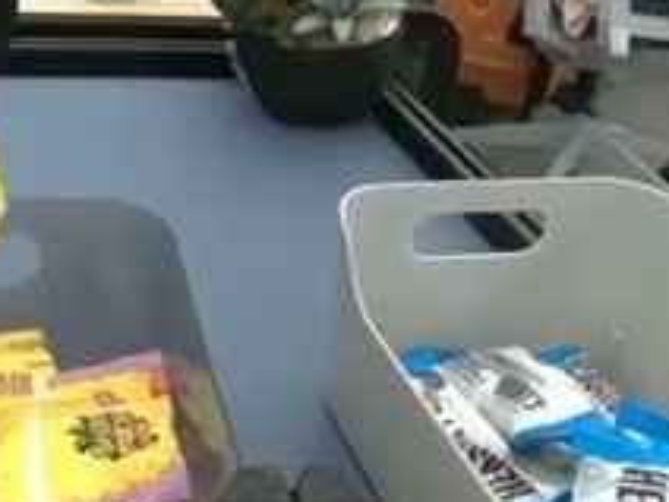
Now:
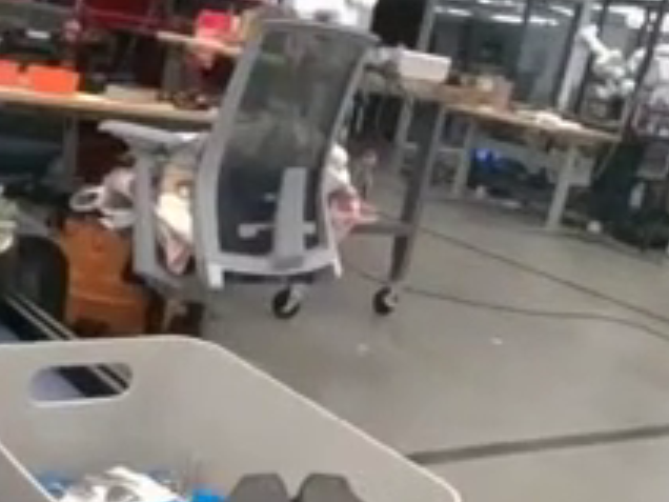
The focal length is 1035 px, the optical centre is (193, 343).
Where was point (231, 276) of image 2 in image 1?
[640, 42]
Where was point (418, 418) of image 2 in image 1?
out of view
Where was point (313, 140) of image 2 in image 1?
out of view
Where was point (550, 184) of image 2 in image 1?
out of view
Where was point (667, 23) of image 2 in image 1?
out of view
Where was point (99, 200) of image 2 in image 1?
out of view
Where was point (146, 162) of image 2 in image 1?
out of view
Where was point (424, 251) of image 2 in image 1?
out of view
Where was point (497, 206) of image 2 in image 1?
out of view
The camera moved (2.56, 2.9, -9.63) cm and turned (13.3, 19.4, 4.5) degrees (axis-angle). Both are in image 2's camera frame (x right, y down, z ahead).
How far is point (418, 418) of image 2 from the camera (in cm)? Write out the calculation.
Match in image 1: out of view, so can't triangulate
Depth by eye: about 283.3 cm
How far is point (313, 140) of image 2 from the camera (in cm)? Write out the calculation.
Match in image 1: out of view, so can't triangulate
Depth by eye: about 243.1 cm
